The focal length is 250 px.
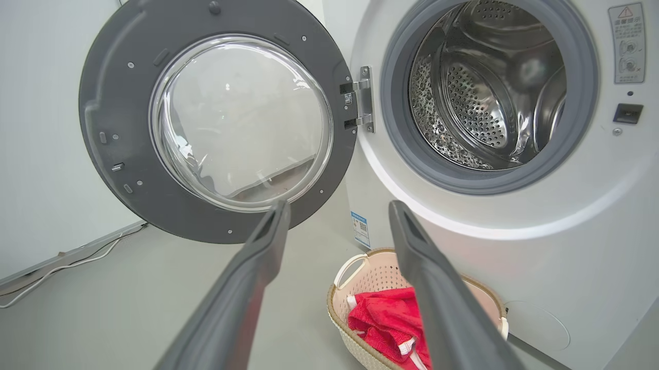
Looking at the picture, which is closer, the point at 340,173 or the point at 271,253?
the point at 271,253

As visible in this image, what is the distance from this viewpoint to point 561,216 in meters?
0.347

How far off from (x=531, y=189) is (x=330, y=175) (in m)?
0.344

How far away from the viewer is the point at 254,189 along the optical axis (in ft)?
1.404

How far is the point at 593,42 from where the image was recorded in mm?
258

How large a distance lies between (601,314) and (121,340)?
980mm

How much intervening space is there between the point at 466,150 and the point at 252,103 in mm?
632

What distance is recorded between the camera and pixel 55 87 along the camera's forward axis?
76.0 centimetres

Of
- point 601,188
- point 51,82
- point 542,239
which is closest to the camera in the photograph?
point 601,188

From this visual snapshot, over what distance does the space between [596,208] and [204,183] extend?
0.535 m

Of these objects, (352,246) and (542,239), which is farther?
(352,246)

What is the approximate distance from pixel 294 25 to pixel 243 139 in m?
0.199

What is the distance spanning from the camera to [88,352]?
0.588 metres

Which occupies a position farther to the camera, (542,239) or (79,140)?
(79,140)

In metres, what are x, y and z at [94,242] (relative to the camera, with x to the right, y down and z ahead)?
(-0.943, 0.239, 0.974)

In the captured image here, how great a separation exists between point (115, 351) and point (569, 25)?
1033 mm

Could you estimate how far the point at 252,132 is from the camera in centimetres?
40.4

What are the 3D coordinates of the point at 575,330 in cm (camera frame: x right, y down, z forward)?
(38.7, 23.1, 37.4)

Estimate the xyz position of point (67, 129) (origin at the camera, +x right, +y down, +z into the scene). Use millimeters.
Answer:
(-894, -186, 814)

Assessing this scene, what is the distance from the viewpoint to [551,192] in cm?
34.9

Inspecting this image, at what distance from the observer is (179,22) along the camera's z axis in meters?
0.327

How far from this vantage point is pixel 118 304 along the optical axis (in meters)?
0.718

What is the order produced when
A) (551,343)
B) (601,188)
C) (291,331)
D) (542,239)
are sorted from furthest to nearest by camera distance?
(291,331), (551,343), (542,239), (601,188)
